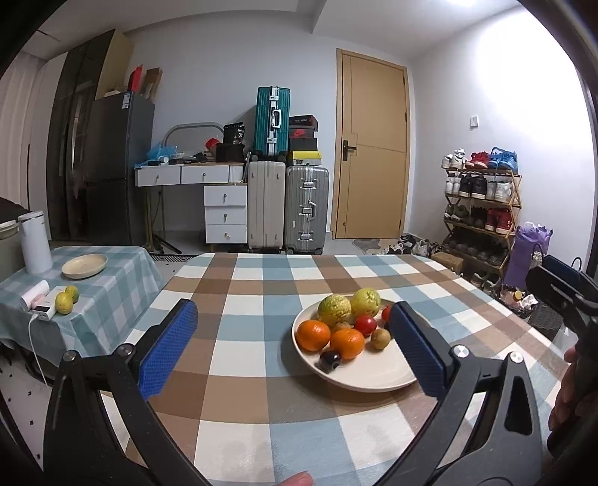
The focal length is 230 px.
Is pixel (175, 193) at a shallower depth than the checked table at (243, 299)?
no
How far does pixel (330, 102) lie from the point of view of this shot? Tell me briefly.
Approximately 231 cm.
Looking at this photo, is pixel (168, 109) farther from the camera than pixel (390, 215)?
no
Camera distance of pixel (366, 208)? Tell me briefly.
267 cm or so.
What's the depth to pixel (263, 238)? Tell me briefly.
About 201 cm from the camera.
